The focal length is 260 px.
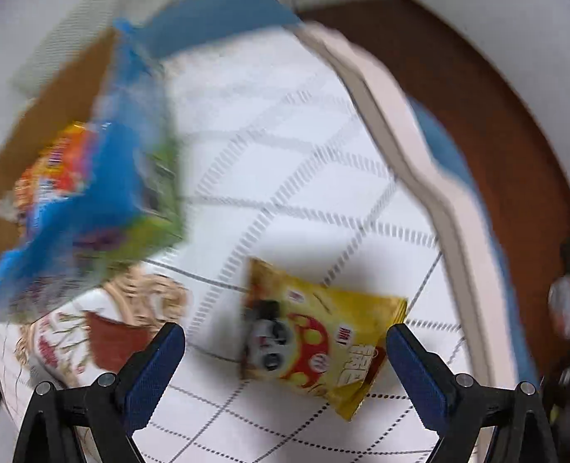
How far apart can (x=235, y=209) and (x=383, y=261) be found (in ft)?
0.393

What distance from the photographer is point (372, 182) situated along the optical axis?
0.632 ft

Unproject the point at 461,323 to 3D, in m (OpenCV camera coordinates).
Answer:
(0.140, 0.070, 0.159)

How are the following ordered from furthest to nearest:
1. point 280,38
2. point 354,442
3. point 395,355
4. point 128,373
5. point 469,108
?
point 469,108 → point 280,38 → point 354,442 → point 395,355 → point 128,373

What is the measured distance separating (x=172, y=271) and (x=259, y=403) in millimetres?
135

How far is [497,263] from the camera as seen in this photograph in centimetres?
16.6

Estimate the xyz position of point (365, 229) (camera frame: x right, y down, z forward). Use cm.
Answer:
(5.9, -0.2, 18.1)

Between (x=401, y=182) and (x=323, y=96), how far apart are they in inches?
4.47

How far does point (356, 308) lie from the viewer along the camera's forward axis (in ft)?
0.513

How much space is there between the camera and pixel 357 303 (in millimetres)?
157

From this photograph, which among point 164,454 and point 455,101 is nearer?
point 164,454

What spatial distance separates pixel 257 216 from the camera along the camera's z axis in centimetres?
19.7

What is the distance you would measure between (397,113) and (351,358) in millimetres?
217

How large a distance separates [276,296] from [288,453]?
15.0 centimetres

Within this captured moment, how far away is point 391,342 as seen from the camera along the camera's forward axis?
98 mm

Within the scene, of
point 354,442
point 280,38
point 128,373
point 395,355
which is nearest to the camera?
point 128,373

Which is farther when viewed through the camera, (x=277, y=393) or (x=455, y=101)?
(x=455, y=101)

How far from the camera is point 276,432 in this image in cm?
16.8

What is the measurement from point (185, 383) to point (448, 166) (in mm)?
314

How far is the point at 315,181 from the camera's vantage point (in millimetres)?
197

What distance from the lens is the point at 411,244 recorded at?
176mm

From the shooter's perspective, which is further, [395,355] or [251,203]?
[251,203]

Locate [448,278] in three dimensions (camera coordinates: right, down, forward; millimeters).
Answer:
(126, 34, 168)
